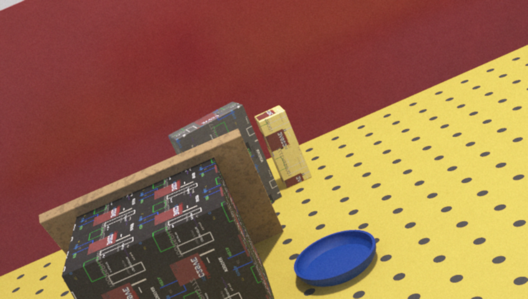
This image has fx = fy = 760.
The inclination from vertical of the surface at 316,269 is 90 deg.
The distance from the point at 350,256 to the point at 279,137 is 197 millimetres.
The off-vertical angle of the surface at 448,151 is 90 deg.
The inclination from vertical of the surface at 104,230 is 90 deg.
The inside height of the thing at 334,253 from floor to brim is 9 millimetres.
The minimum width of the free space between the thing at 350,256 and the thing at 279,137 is 158 millimetres.
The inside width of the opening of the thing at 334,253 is 63 millimetres.
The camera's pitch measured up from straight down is 71 deg.
